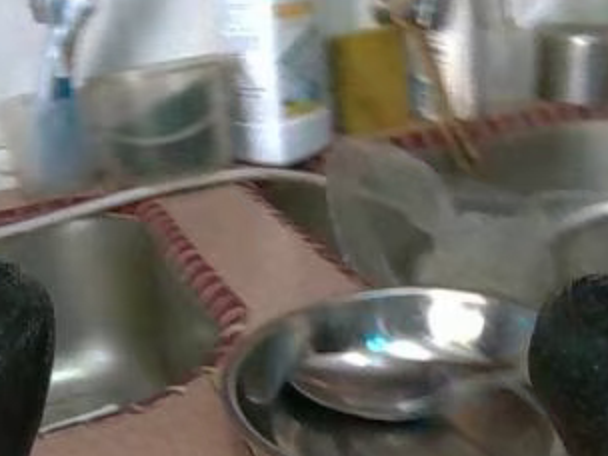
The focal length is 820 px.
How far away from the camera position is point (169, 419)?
33.3 centimetres

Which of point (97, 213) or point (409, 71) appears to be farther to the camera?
point (409, 71)

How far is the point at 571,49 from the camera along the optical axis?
785 millimetres

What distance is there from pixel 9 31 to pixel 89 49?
0.219ft

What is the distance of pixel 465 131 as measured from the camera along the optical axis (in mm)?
752

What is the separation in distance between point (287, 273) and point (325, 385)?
144 mm

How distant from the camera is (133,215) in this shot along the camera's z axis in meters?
0.608

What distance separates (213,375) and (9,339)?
0.290 metres

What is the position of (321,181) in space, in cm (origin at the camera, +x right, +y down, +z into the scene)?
(1.2, -3.8, 66.2)

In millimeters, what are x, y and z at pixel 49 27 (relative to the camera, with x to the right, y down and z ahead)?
(-190, -149, 589)

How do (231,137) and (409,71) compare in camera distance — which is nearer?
(231,137)

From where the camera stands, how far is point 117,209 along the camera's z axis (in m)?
0.620

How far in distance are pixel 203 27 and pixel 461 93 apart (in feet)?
0.792

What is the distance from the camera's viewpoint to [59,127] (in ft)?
2.059

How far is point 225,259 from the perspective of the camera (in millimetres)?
497

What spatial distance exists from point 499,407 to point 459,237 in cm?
39.5

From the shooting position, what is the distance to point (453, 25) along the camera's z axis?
0.730 m

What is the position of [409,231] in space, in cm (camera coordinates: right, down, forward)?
(8.6, 0.3, 69.1)

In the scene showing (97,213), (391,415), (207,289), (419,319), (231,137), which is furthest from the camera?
(231,137)

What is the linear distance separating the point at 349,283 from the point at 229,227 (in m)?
0.130

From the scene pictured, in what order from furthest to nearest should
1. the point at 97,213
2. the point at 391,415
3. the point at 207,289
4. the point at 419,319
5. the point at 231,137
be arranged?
the point at 231,137 > the point at 97,213 > the point at 207,289 > the point at 419,319 > the point at 391,415

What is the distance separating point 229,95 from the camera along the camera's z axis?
2.152ft
